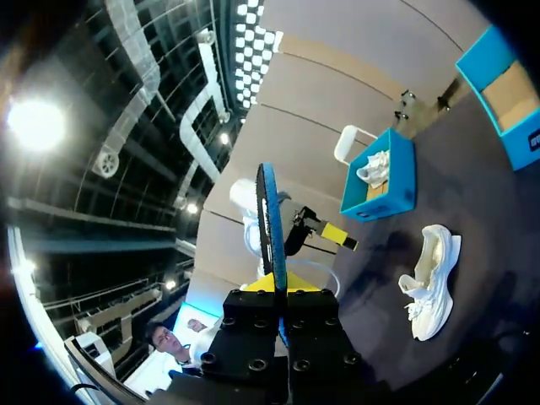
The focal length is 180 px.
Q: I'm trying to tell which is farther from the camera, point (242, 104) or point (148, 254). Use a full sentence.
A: Ranking point (242, 104) and point (148, 254) by depth, the farther comes out as point (242, 104).
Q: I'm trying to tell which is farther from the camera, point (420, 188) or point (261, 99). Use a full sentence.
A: Ranking point (420, 188) and point (261, 99) by depth, the farther comes out as point (261, 99).
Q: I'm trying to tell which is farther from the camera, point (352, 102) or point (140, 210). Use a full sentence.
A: Ranking point (352, 102) and point (140, 210) by depth, the farther comes out as point (140, 210).
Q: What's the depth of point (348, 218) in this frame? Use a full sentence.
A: Point (348, 218) lies at roughly 1.03 m from the camera.
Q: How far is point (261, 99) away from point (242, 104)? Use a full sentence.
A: The straight-line distance between point (261, 99) and point (242, 104) is 4.38 m.
